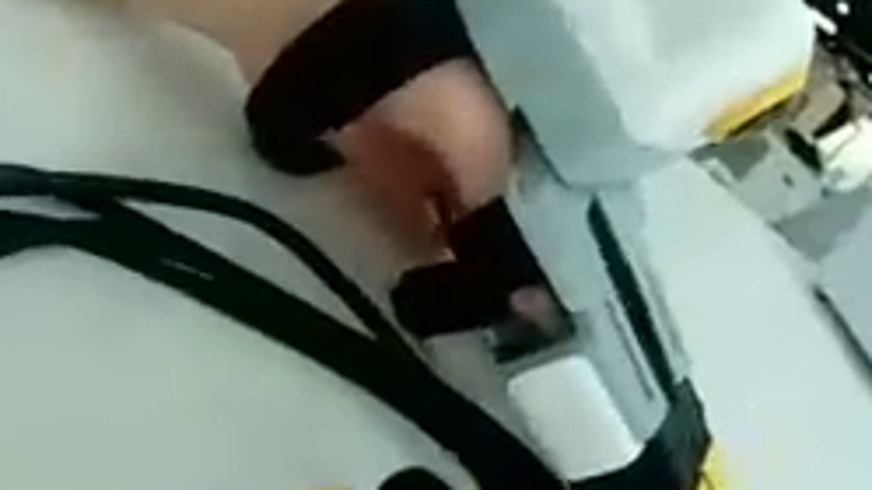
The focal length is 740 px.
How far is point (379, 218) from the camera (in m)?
0.226
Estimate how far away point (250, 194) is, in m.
0.191
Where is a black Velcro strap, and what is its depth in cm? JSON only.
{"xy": [383, 36], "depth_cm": 16.3}
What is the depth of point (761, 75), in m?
0.148
